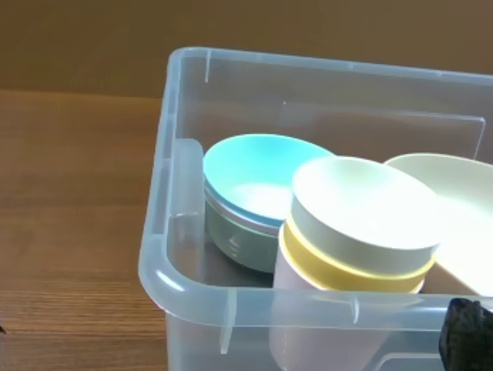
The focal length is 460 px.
distance, fingertips to the blue bowl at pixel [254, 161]	12.0 inches
